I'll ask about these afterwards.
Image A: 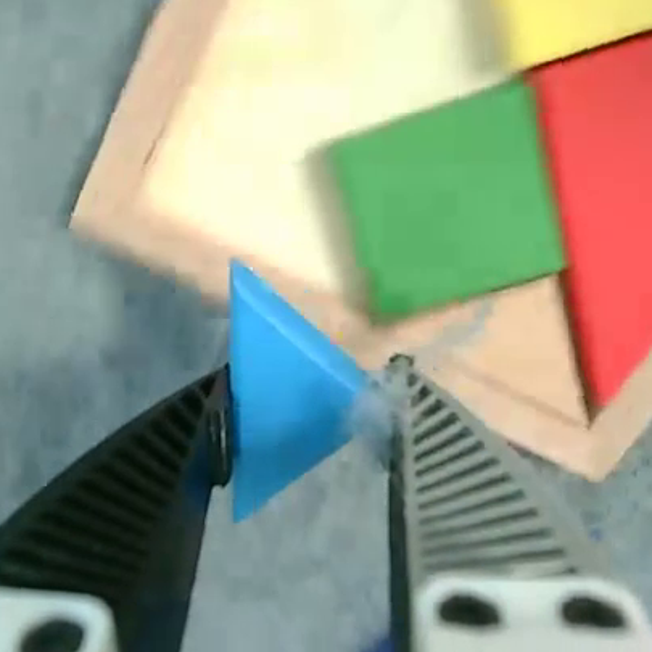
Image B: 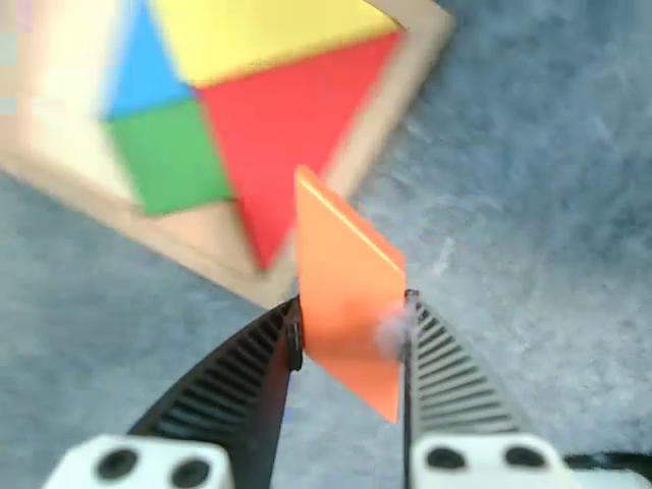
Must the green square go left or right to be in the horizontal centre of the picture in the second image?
right
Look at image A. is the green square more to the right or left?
right
